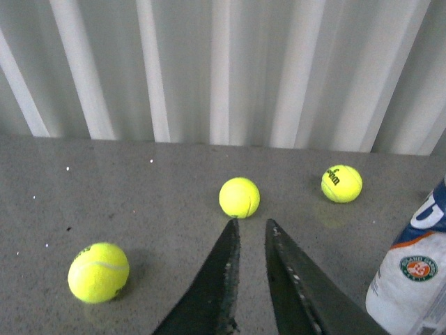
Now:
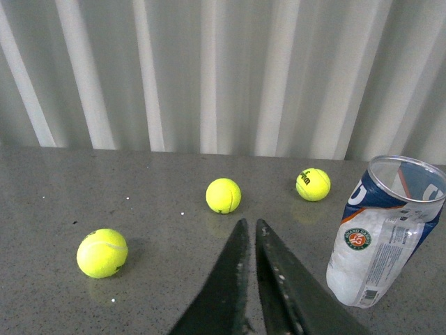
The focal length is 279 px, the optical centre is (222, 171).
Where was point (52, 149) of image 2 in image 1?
[45, 140]
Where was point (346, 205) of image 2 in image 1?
[407, 227]
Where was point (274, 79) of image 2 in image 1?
[297, 61]
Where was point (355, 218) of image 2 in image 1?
[418, 243]
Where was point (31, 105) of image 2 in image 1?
[20, 90]
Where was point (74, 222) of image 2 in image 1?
[68, 229]
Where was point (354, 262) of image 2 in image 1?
[410, 295]
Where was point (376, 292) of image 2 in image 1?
[435, 330]
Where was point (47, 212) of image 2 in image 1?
[38, 216]
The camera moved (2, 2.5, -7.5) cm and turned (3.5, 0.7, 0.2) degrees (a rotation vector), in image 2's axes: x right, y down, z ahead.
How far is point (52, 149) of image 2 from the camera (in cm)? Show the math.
In image 1: (45, 140)
Lens distortion: small
With the camera's turn undone = (45, 140) rotated by (-3.5, -0.7, -0.2) degrees = (41, 158)
Shift in x = 41 − 52 = -11 px
Pixels from centre = 41 − 222 = -181 px
Depth = (focal length × move right − pixels from centre × move ahead) / shift = (279 × 2 − (-181) × (-7.5)) / (-11) = (558 − 1357.5) / (-11) = -799.5 / (-11) = 72.7 cm
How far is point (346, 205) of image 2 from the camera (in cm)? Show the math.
In image 1: (407, 227)
Lens distortion: small
With the camera's turn undone = (407, 227) rotated by (-3.5, -0.7, -0.2) degrees = (405, 244)
Shift in x = 405 − 346 = 59 px
Pixels from centre = 405 − 222 = 183 px
Depth = (focal length × move right − pixels from centre × move ahead) / shift = (279 × 2 − 183 × (-7.5)) / 59 = (558 − (-1372.5)) / 59 = 1930.5 / 59 = 32.7 cm
